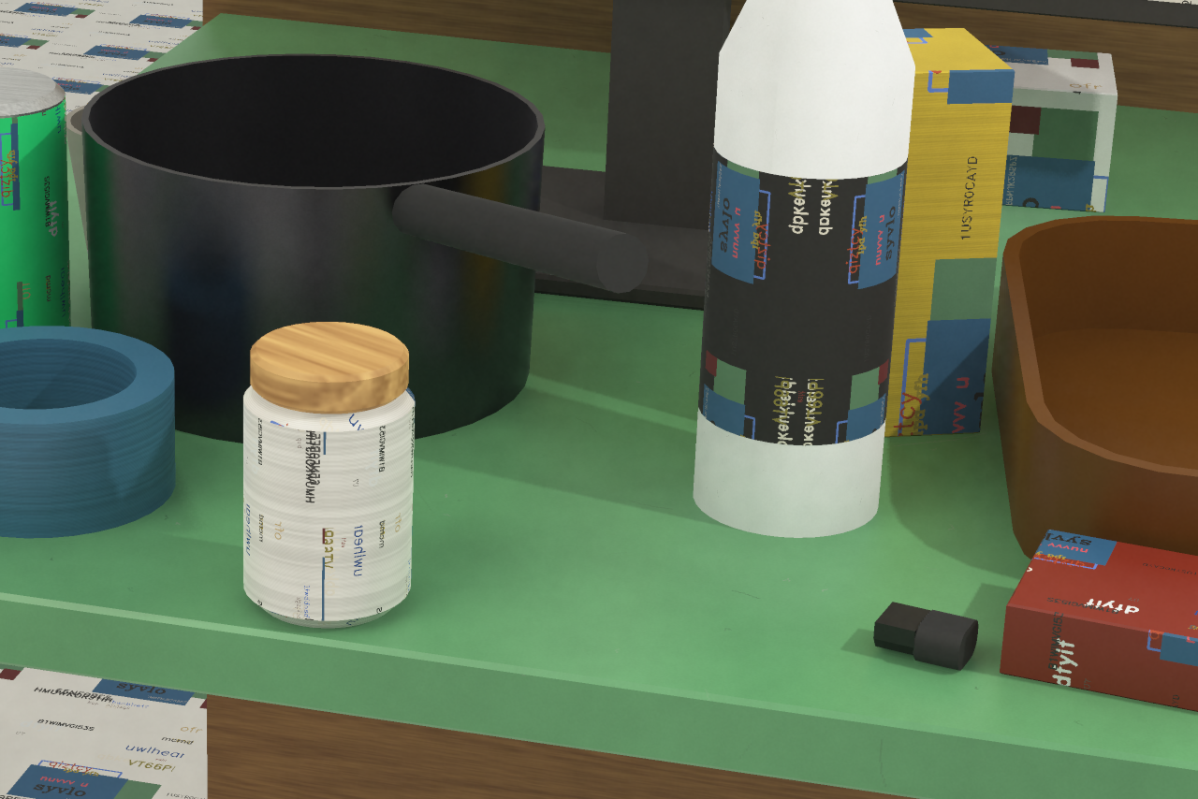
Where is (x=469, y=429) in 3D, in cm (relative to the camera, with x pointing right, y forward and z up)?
(-5.5, 131.0, -1.3)

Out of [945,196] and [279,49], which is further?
[279,49]

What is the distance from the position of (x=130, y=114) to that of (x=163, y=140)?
0.028 metres

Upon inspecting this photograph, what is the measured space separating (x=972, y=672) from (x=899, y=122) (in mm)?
214

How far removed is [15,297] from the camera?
4.378ft

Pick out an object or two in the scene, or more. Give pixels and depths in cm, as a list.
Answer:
- pot (328, 244): 124.9 cm
- jar (328, 474): 110.0 cm

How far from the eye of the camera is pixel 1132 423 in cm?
134.1

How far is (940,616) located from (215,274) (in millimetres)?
339

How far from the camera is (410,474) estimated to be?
1.127 metres

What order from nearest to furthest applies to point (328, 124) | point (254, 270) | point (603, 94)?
point (254, 270) → point (328, 124) → point (603, 94)

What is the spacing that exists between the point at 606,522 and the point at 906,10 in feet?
2.228

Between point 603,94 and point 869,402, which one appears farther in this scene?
point 603,94

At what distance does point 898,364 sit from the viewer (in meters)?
1.309

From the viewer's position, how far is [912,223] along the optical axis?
128.5 cm

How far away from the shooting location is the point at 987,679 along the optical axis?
1.114 metres

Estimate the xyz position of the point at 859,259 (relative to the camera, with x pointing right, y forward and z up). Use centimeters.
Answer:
(10.1, 118.3, 5.4)

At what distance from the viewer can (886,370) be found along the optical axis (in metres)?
1.220

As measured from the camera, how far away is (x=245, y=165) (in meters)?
1.429
